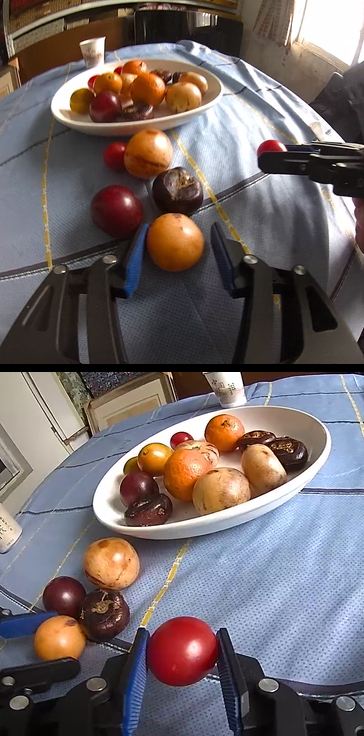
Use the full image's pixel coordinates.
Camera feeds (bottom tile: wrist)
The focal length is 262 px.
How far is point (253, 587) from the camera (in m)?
0.16
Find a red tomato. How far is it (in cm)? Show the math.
Pixel: (183, 650)
Edges: (157, 627), (205, 675)
Size in the image = √((205 − 157)² + (675 − 627)²) = 68 px
Physical size ≈ 2.9 cm
Depth = focal length × physical size / size in the image = 262 × 2.9 / 68 = 11.2 cm
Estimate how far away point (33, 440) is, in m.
1.21
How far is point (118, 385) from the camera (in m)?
1.30
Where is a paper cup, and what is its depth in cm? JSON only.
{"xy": [225, 384], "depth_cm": 38.7}
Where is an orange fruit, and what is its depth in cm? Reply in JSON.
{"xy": [60, 637], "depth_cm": 16.4}
